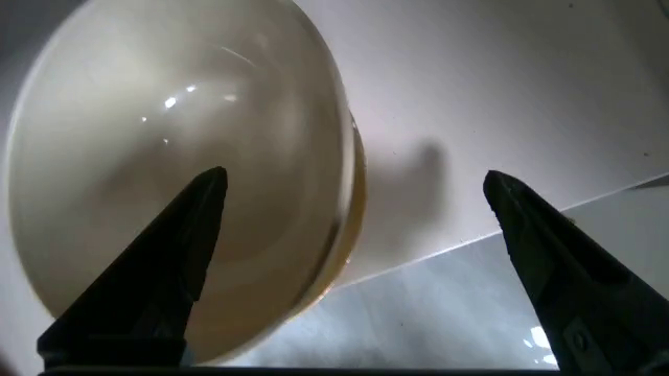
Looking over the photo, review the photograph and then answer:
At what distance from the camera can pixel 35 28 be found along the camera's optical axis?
0.273 metres

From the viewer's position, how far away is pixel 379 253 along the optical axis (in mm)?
171

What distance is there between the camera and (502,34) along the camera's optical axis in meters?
0.163

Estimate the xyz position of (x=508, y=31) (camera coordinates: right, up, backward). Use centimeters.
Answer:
(8.5, 7.5, -16.3)

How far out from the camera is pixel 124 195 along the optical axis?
15.8 cm

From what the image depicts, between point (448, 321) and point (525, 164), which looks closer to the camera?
point (525, 164)

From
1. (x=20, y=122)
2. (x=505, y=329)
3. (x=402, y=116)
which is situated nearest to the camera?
(x=20, y=122)

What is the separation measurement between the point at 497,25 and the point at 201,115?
0.149 m

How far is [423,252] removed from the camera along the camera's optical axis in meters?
0.164

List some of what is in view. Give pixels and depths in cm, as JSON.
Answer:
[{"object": "bowl", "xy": [157, 188], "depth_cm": 16.4}]

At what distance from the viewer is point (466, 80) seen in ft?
0.544

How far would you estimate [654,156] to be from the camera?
141 millimetres

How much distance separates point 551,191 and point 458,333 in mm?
456

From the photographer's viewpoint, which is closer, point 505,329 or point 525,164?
point 525,164

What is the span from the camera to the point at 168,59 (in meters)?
0.143

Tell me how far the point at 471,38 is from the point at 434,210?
8.7 cm

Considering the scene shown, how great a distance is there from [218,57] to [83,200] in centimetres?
8.6

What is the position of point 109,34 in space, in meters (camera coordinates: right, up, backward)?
(-0.086, 0.058, -0.129)
